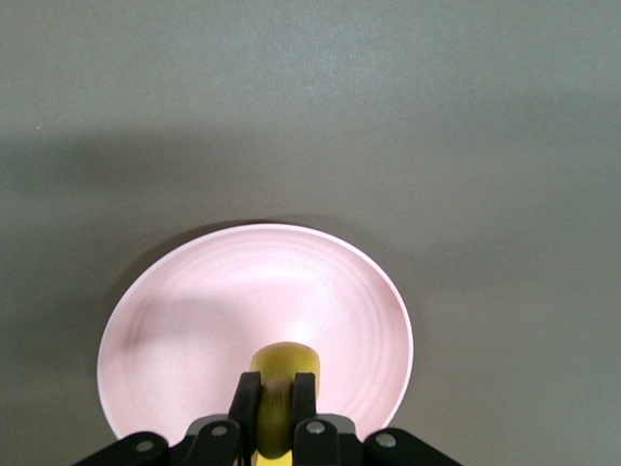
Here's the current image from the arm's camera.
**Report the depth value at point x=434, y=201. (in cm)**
27.9 centimeters

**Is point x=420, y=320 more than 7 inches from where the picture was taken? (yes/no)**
Yes

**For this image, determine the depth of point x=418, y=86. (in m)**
0.257 meters

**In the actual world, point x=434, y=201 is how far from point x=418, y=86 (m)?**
0.073 meters

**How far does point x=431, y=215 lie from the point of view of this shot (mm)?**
281 millimeters

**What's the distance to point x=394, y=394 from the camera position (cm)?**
29.0 centimeters

